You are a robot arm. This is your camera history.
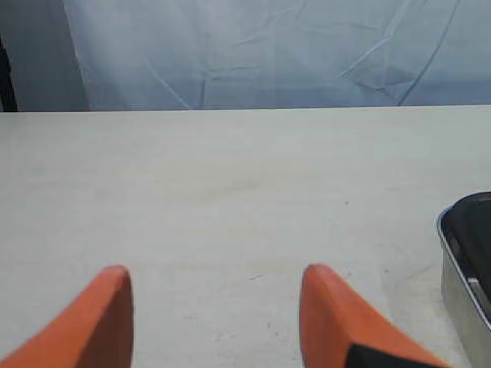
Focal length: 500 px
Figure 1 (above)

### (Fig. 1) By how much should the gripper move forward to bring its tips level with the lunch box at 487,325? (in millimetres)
118

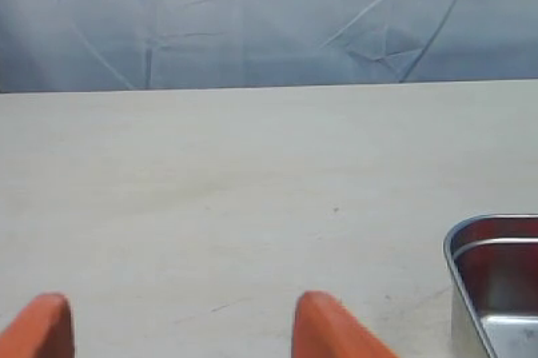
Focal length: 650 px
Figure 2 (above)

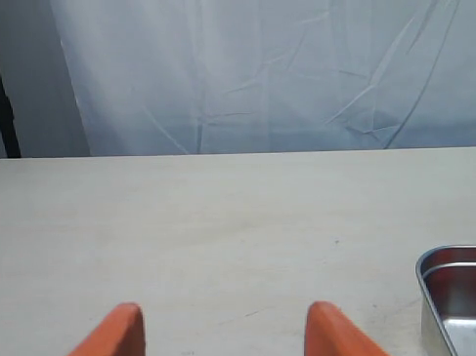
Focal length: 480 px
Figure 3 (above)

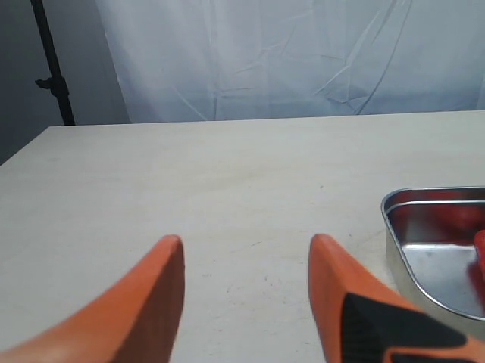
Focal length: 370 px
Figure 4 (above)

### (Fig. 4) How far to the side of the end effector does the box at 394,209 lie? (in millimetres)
right by 148

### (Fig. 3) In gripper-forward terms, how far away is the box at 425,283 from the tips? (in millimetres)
219

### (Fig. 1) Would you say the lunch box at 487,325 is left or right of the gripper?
right

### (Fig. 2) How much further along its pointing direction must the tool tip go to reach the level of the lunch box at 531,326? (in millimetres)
218

